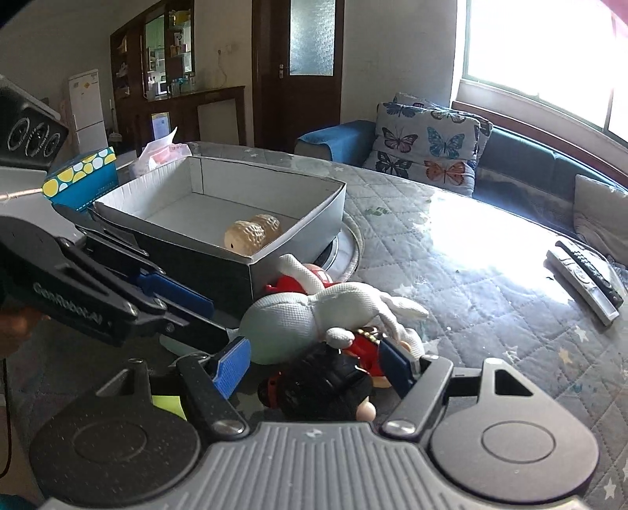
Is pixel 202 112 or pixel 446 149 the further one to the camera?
pixel 202 112

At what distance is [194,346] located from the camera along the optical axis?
15.5 cm

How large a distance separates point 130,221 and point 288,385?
231 mm

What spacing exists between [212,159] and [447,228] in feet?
1.226

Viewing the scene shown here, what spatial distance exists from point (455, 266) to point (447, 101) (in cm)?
175.1

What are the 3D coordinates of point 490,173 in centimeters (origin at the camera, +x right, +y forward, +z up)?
(106.3, 144.7, 58.9)

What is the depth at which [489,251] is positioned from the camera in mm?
358

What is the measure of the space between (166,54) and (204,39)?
84.1cm

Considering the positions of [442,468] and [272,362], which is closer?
[442,468]

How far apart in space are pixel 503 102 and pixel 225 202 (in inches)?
93.70

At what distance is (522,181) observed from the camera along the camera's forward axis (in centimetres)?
135.9

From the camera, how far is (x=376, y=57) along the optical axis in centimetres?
156.3

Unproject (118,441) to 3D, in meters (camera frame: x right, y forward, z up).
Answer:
(-0.041, 0.043, -0.035)

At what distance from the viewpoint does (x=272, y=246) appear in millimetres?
229

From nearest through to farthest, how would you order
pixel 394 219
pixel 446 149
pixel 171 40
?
pixel 394 219 < pixel 446 149 < pixel 171 40

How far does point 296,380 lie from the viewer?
16.7cm

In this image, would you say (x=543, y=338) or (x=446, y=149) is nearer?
(x=543, y=338)

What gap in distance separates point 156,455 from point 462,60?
2708 millimetres

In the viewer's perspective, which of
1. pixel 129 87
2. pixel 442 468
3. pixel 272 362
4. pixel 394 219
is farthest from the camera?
pixel 129 87

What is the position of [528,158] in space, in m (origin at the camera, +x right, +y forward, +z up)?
(1.272, 1.281, 0.667)

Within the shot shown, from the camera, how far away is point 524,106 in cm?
156.6

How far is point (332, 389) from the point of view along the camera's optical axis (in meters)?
0.154

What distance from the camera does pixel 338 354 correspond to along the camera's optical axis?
173 mm
